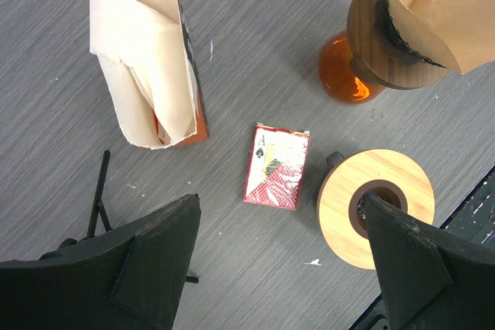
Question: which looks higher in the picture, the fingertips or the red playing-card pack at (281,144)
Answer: The red playing-card pack at (281,144)

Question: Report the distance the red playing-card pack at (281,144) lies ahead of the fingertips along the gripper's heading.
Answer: 0.162 m

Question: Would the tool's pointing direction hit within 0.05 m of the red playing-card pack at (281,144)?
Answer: Nope

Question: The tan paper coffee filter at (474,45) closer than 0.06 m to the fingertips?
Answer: Nope

